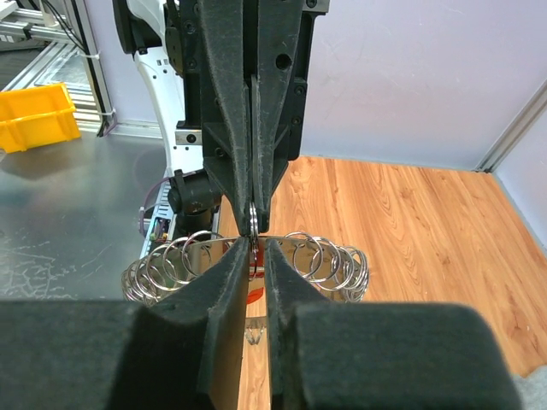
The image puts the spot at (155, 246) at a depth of 23.8 inches.
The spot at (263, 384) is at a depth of 18.8 inches.
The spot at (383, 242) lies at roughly 27.0 inches from the camera.
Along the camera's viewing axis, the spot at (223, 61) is 6.1 inches out.
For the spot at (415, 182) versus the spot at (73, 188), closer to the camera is the spot at (73, 188).
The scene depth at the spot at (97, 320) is 1.3 inches.
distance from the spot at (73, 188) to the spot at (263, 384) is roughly 20.6 inches
